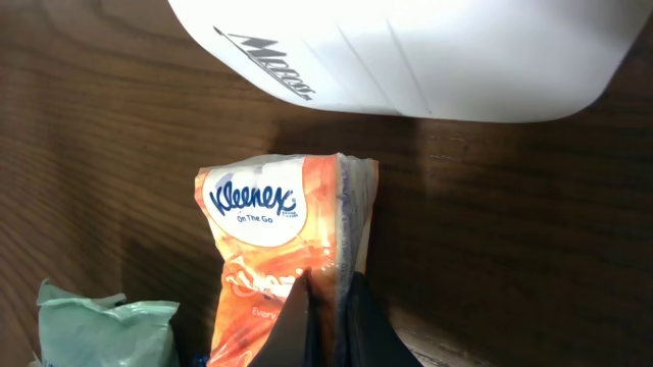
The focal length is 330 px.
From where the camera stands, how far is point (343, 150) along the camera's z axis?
0.375 ft

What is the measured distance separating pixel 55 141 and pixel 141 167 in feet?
0.348

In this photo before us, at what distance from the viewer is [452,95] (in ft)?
0.260

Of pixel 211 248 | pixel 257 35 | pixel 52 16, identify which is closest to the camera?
pixel 257 35

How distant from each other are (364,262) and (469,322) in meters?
0.033

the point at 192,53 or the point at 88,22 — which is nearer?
the point at 192,53

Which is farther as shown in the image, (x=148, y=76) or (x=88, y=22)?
(x=88, y=22)

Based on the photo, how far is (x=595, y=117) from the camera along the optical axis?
8.0 cm

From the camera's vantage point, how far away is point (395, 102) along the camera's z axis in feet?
0.302

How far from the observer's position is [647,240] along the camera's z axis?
74 millimetres

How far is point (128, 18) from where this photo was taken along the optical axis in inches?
7.39

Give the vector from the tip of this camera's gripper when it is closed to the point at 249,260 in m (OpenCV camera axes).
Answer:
(-0.022, -0.011, 0.004)

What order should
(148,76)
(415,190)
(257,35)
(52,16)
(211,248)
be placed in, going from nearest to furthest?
(257,35)
(415,190)
(211,248)
(148,76)
(52,16)

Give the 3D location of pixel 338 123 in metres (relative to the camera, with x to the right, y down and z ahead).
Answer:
(0.005, -0.020, 0.116)

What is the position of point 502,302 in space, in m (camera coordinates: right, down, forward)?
(0.048, 0.032, 0.088)

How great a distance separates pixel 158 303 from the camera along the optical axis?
0.409ft

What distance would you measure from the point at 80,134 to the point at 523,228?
24.7 cm

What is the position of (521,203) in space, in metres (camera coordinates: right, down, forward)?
(0.052, 0.006, 0.087)

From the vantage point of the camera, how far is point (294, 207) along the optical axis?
8.7cm

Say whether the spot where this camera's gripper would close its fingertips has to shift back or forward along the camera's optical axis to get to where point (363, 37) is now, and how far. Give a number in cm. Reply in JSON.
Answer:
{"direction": "back", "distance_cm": 3.2}

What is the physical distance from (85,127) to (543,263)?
247 millimetres

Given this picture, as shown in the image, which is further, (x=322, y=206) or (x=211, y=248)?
(x=211, y=248)

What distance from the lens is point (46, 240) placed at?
22.8cm

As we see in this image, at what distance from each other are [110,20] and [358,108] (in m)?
0.183

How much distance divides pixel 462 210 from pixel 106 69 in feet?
0.697

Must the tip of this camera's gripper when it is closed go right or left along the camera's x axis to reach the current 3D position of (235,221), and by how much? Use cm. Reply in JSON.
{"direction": "left", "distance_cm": 2.6}

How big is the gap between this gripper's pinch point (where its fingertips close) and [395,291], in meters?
0.024
